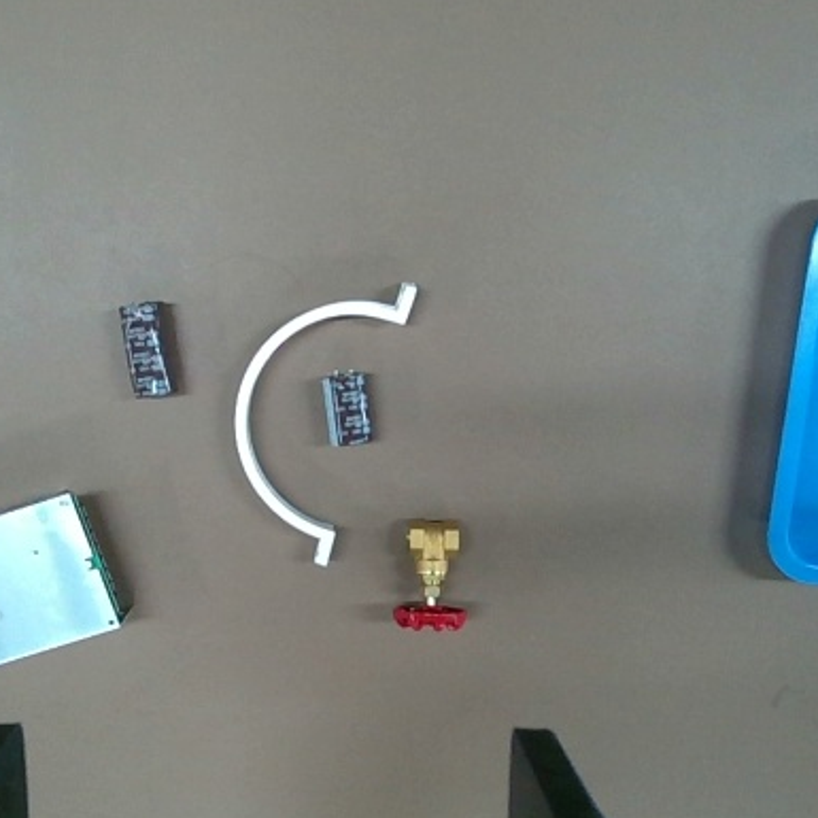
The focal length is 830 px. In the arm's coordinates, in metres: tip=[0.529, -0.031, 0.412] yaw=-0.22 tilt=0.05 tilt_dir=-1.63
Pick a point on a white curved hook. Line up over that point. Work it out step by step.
White curved hook: at (351, 309)
Where the gripper would land: (300, 470)
Gap right in the picture ~ 0.035 m
Gap up in the picture ~ 0.109 m
Picture right, in the arm's axes = (cos(yaw), sin(yaw)) = (cos(-0.22), sin(-0.22)) = (0.976, -0.218)
Picture up, in the arm's axes = (-sin(yaw), cos(yaw)) = (0.218, 0.976)
Move = gap right * picture right + gap up * picture up = 0.035 * (0.976, -0.218) + 0.109 * (0.218, 0.976) = (0.058, 0.099) m
Goal = tip + move = (0.529, -0.031) + (0.058, 0.099) = (0.587, 0.068) m
Length of the move = sqrt(0.058**2 + 0.099**2) = 0.115 m
Lined up before moving (within 0.02 m)? 0.115 >= 0.02, so no
